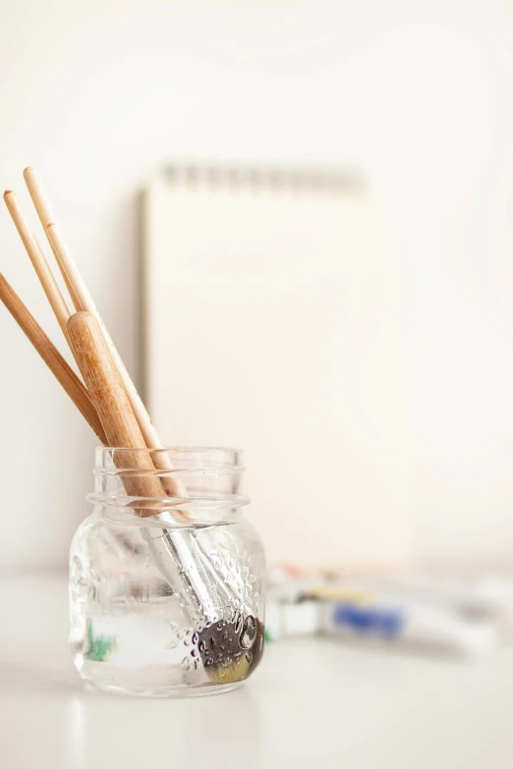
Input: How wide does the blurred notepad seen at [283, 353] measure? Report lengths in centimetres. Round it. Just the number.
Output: 16
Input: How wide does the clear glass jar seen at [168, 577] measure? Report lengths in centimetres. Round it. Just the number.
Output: 7
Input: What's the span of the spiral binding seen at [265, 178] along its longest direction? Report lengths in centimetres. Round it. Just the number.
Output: 12
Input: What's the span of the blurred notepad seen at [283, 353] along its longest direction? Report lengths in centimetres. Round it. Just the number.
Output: 24
